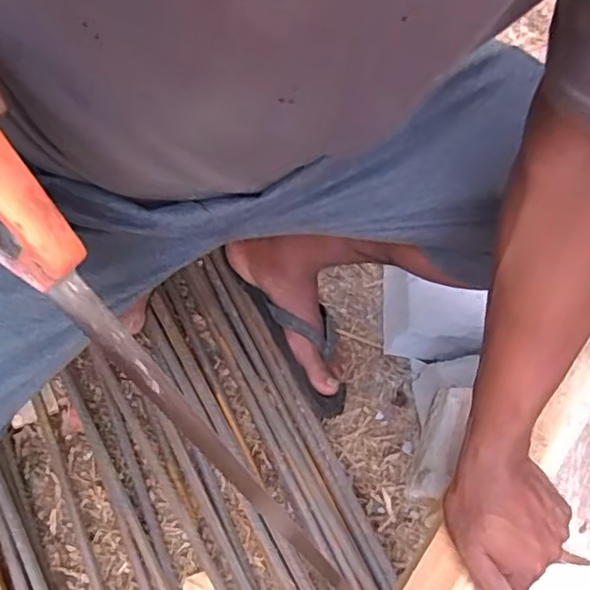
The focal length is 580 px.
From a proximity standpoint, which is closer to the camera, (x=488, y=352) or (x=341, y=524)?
(x=488, y=352)

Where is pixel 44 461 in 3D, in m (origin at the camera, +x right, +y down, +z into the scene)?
(-0.298, 0.198, 0.649)

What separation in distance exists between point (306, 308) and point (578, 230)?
0.382 metres

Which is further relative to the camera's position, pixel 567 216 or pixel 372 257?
pixel 372 257

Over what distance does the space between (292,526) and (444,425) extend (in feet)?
0.645

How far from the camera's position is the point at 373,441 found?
29.06 inches

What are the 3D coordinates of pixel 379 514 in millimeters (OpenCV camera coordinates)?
(103, 270, 689)

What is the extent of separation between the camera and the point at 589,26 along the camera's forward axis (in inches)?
11.61

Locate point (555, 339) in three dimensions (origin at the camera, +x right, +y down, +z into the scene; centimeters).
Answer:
(16.7, 3.2, 39.2)

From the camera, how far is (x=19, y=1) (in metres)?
0.266

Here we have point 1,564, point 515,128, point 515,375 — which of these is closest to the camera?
point 515,375

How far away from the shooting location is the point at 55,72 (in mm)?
299

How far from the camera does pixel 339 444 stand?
2.368 ft

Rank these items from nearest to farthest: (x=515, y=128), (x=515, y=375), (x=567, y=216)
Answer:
(x=567, y=216)
(x=515, y=375)
(x=515, y=128)

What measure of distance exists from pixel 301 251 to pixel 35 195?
0.435 m

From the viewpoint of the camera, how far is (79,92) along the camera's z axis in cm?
31.1

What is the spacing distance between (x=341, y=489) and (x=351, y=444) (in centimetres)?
8.1

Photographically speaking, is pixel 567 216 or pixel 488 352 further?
pixel 488 352

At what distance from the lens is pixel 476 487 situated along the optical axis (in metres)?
0.425

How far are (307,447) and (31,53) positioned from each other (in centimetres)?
49.8

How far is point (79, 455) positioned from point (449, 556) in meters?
0.442

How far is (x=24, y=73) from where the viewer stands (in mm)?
302

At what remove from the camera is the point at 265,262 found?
708 mm
